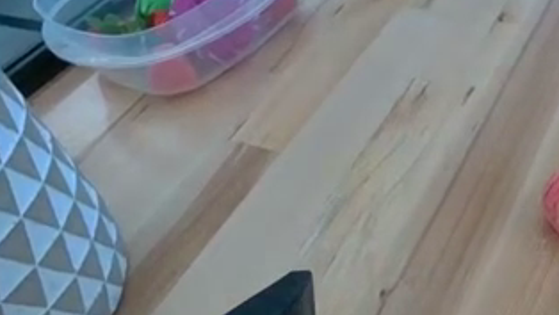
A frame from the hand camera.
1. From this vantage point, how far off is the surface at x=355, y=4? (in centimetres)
~42 cm
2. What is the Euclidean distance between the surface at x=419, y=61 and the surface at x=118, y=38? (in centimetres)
~18 cm
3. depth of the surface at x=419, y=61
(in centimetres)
~35 cm
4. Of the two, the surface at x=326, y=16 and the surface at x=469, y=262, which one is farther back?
the surface at x=326, y=16
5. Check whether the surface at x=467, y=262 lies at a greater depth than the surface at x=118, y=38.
no
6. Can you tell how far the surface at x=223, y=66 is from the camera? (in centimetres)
~39 cm
